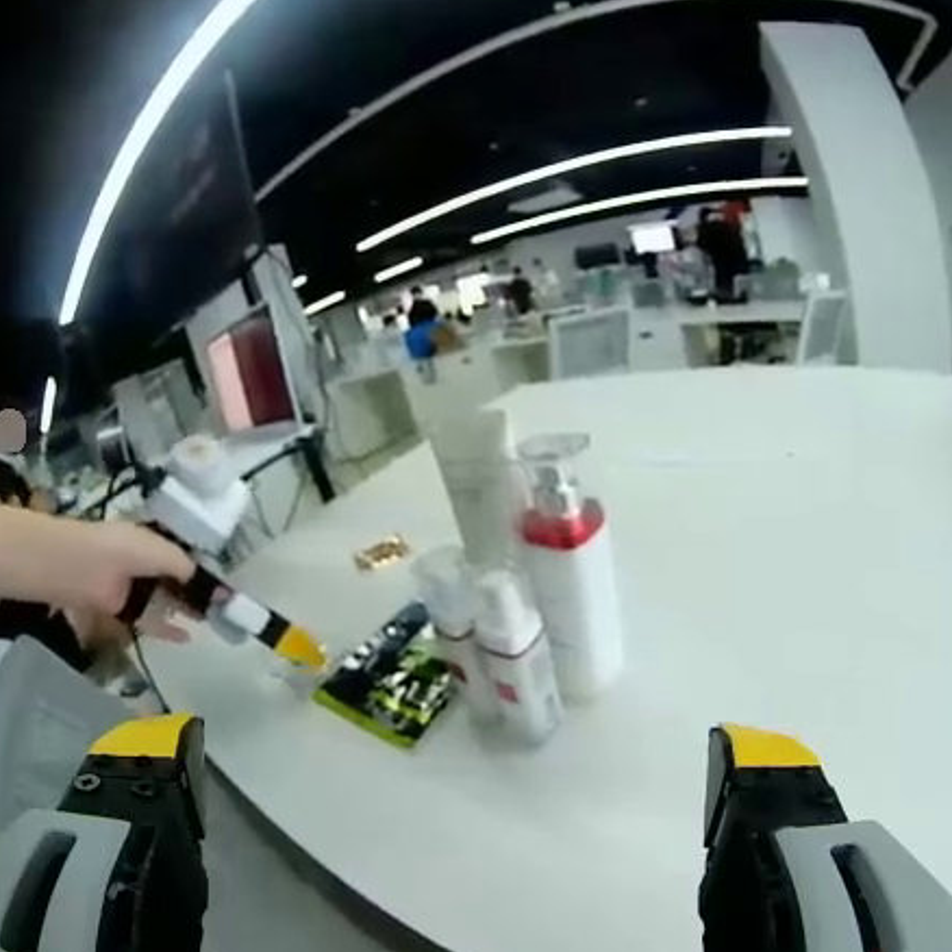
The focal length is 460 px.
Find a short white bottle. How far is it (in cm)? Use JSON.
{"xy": [511, 642], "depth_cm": 21.8}
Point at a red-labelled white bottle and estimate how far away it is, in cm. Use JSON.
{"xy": [566, 537], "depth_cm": 22.1}
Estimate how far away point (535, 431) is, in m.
0.831
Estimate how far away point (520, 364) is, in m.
2.675
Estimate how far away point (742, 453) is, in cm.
50.9
